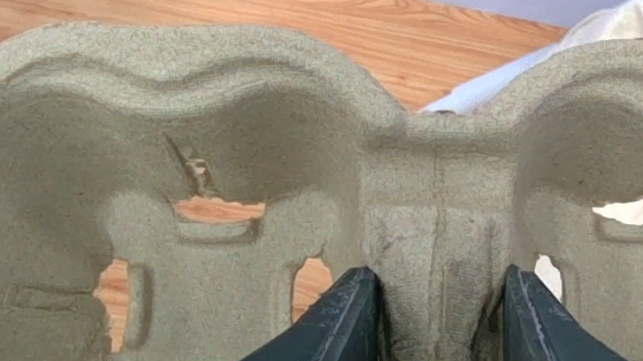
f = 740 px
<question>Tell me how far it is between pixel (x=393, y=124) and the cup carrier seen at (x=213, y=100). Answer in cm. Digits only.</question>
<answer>3.7</answer>
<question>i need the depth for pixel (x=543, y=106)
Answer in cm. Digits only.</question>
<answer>13.9</answer>
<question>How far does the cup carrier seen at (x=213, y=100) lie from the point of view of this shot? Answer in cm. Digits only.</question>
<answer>15.2</answer>
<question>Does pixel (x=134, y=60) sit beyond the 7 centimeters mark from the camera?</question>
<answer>yes</answer>
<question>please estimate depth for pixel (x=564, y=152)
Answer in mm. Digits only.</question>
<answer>152</answer>
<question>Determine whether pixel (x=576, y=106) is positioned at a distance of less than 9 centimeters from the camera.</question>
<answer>no</answer>
